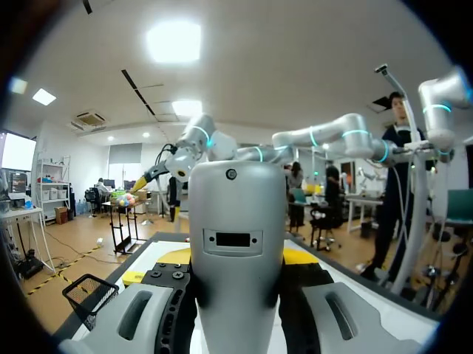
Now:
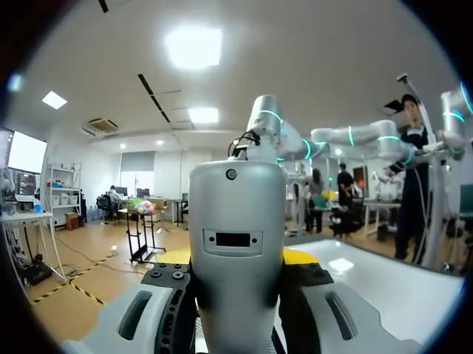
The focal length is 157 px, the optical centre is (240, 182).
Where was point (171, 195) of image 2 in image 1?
[156, 186]
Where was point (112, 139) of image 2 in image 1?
[100, 132]
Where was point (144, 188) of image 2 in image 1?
[131, 180]
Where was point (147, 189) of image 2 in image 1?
[134, 181]
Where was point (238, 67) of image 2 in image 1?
[219, 61]
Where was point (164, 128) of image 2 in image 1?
[149, 121]
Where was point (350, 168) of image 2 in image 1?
[338, 163]
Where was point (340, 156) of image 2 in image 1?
[327, 151]
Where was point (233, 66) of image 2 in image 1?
[214, 60]
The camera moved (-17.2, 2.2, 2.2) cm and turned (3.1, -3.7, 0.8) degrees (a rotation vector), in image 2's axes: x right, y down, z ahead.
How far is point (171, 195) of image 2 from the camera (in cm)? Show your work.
In image 1: (156, 186)
Lens distortion: too large to triangulate
Depth ~ 456.1 cm
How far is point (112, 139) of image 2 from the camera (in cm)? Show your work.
In image 1: (100, 132)
Lens distortion: too large to triangulate
Depth ~ 325.9 cm
